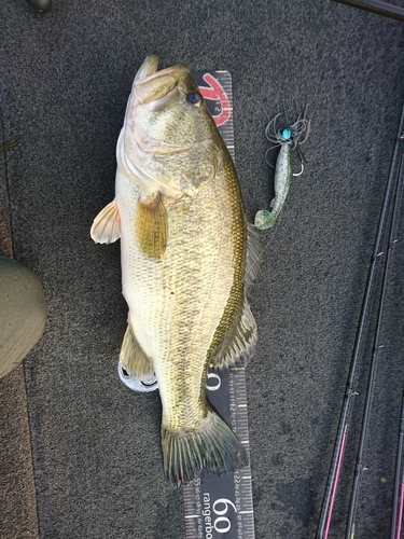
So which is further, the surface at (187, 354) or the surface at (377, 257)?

surface at (377, 257)

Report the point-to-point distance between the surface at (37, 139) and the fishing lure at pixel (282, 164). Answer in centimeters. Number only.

31.1

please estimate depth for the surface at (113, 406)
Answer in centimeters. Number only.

75.3

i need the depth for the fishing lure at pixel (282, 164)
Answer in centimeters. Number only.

73.5

